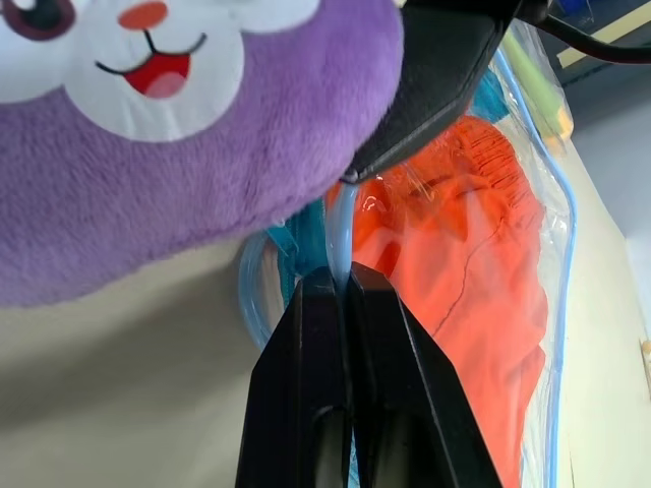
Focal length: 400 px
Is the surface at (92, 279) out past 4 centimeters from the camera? Yes.
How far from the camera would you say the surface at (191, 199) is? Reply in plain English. As far as I can tell, the surface at (191, 199) is 6.8 centimeters from the camera.
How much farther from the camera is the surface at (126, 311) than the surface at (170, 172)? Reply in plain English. From the camera, the surface at (126, 311) is more distant than the surface at (170, 172) by 5.2 centimeters.
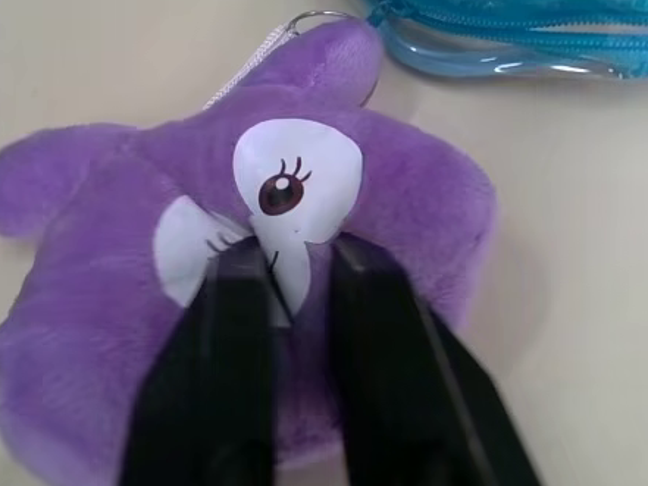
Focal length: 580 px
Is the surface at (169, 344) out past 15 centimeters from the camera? No.
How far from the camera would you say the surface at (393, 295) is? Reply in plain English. As far as I can tell, the surface at (393, 295) is 7.7 centimeters from the camera.
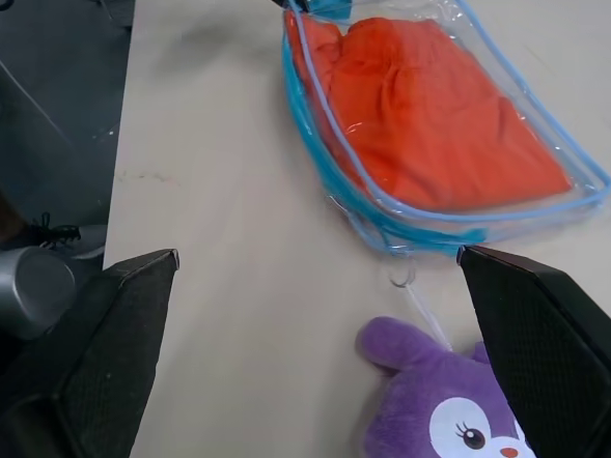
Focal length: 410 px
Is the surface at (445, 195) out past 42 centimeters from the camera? No.
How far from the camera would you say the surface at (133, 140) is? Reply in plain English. As far as I can tell, the surface at (133, 140) is 33.7 centimeters from the camera.
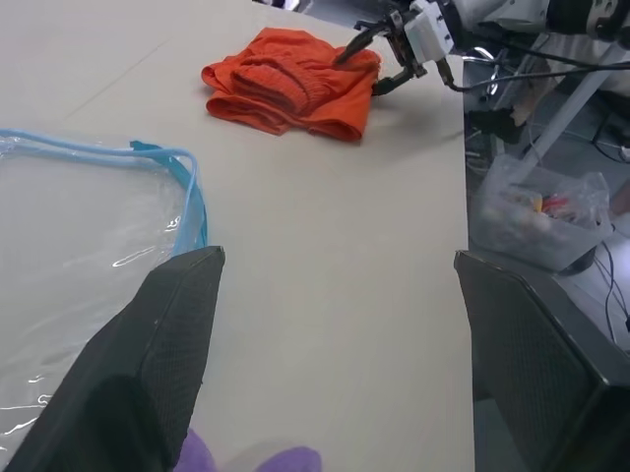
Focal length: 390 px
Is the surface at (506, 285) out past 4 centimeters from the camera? Yes.
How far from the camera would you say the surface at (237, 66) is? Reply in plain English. As far as I can tell, the surface at (237, 66) is 43.7 centimeters from the camera.
